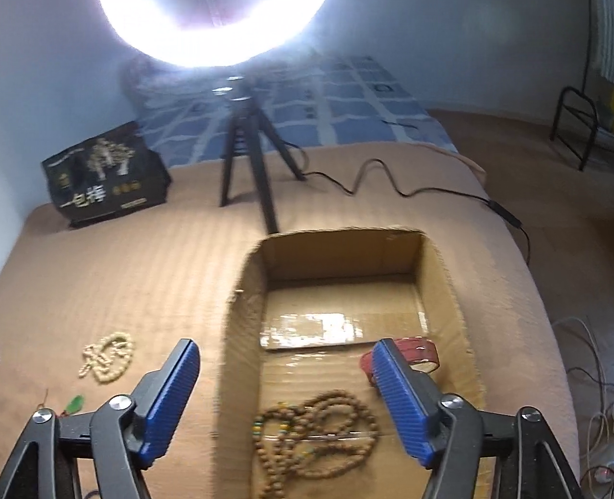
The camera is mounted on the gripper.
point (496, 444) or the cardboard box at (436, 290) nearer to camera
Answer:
That's point (496, 444).
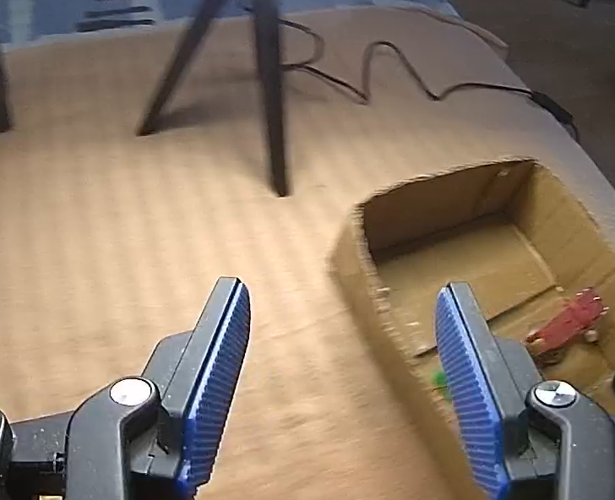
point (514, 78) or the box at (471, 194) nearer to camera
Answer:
That's the box at (471, 194).
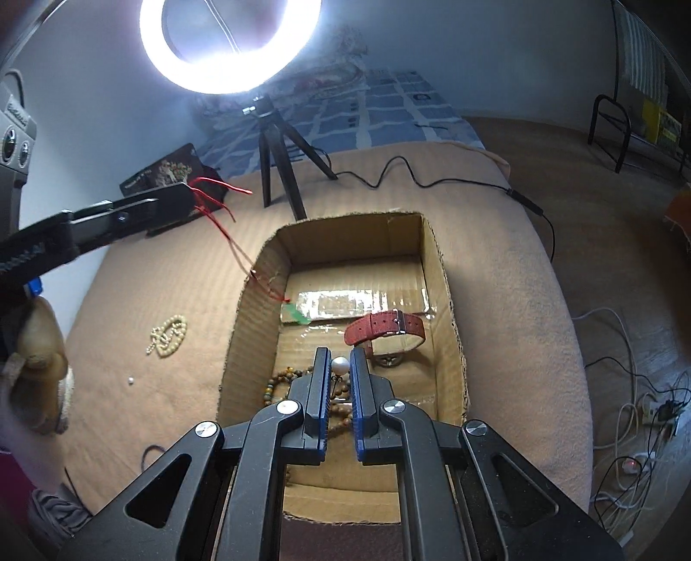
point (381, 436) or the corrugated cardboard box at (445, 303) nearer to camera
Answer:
That's point (381, 436).
